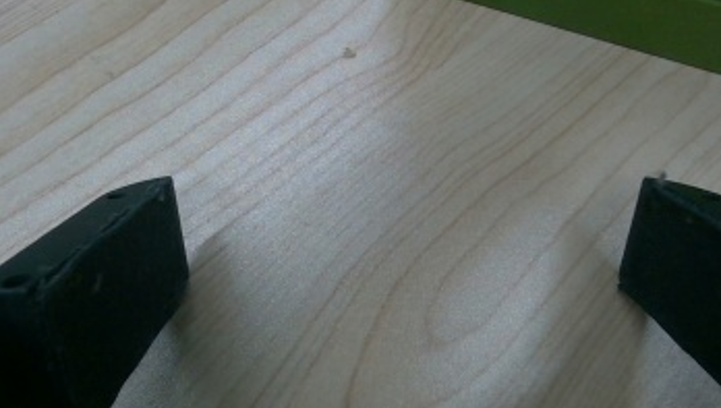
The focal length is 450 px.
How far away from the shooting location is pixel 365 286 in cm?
10.5

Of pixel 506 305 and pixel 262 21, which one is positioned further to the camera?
pixel 262 21

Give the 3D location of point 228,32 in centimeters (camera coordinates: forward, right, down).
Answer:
(13.5, -3.9, -5.1)

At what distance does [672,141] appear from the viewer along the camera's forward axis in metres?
0.118

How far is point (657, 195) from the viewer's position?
0.258 ft

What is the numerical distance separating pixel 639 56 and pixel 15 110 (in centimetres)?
17.8

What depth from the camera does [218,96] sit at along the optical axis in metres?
0.126

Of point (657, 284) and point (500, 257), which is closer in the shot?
point (657, 284)

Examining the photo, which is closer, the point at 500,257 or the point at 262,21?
the point at 500,257

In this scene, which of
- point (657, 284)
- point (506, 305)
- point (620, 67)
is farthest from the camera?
point (620, 67)

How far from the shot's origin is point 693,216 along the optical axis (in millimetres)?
72

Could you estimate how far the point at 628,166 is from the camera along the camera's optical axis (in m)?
0.116

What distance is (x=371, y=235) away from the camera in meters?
0.110

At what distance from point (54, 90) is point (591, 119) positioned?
0.492ft

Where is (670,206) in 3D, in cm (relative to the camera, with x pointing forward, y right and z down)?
(7.6, 5.4, 0.0)

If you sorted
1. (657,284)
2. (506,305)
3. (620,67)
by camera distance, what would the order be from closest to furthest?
(657,284), (506,305), (620,67)

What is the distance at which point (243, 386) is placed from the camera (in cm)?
9.8

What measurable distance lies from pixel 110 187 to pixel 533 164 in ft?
0.356

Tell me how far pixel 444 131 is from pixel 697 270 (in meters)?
0.066

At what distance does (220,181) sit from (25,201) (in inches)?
1.93

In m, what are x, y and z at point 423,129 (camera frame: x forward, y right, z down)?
(0.121, 0.017, -0.020)

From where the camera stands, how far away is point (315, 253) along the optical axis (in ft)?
0.356
